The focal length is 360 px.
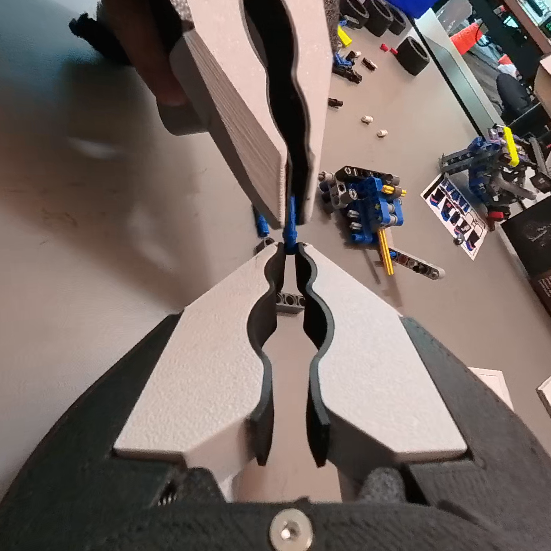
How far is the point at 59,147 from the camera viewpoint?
163 millimetres

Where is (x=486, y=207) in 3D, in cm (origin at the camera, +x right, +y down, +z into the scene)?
(24.4, -7.8, 40.7)

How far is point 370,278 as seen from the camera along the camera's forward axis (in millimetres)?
238

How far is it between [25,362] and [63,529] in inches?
3.32

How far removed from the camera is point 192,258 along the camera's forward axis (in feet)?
0.568

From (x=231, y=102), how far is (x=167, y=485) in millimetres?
101

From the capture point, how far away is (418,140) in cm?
39.1

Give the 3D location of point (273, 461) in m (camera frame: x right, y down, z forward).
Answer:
(0.000, 0.076, 0.149)

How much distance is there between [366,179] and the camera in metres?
0.235

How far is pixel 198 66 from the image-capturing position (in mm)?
107

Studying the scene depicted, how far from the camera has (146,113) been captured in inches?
7.81

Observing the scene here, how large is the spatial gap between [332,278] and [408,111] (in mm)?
383

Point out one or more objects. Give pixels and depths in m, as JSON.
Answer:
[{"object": "sticker sheet", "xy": [453, 216], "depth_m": 0.351}]

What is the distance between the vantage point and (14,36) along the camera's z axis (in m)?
0.175
